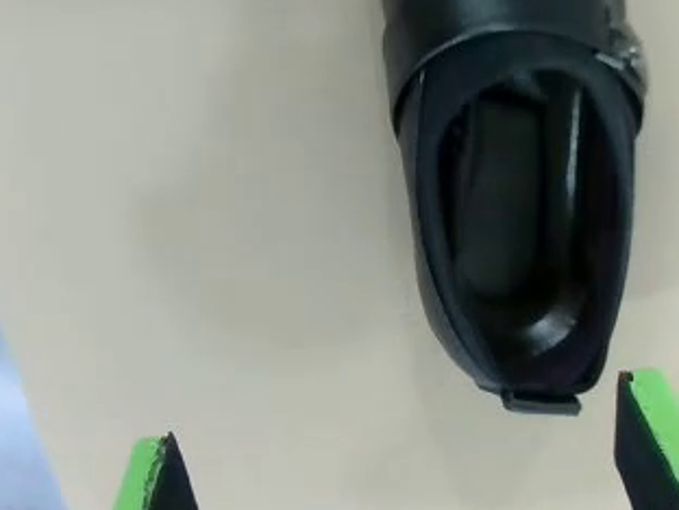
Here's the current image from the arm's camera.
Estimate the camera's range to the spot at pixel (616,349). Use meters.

about 0.350 m

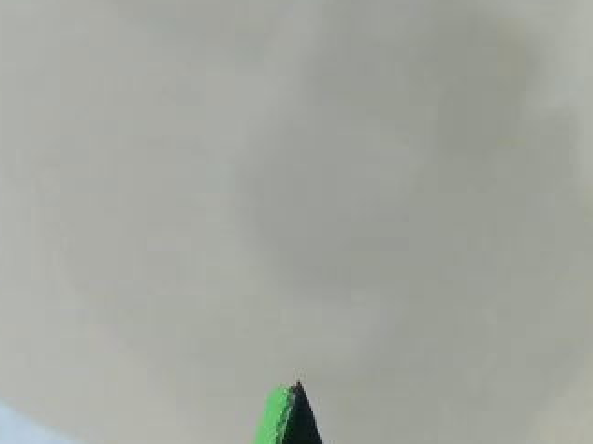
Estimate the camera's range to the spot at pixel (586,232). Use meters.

about 0.321 m

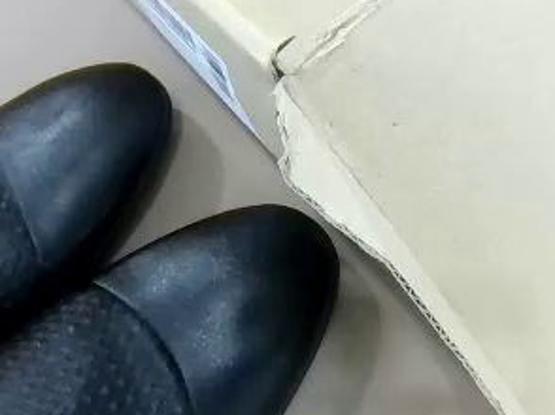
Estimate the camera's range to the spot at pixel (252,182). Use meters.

about 0.261 m

